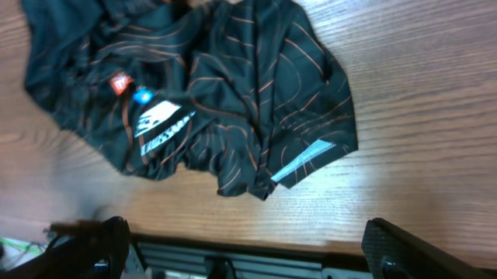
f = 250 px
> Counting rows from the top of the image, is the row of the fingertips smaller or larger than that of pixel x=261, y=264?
smaller
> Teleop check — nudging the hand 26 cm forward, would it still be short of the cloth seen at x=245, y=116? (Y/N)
N
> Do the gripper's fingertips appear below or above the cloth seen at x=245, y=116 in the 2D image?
below
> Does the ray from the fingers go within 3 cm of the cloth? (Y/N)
Y
